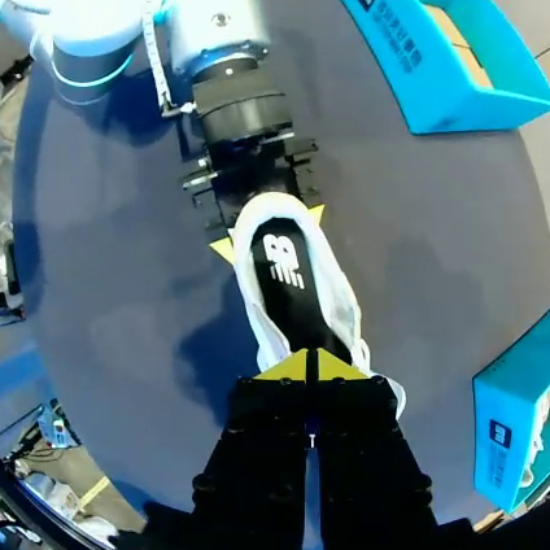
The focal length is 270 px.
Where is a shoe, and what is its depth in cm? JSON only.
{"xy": [300, 300], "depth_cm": 27.4}
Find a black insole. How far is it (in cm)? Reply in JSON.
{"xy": [279, 248], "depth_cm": 27.1}
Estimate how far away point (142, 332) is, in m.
0.270
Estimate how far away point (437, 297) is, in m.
0.358
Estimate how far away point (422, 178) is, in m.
0.364
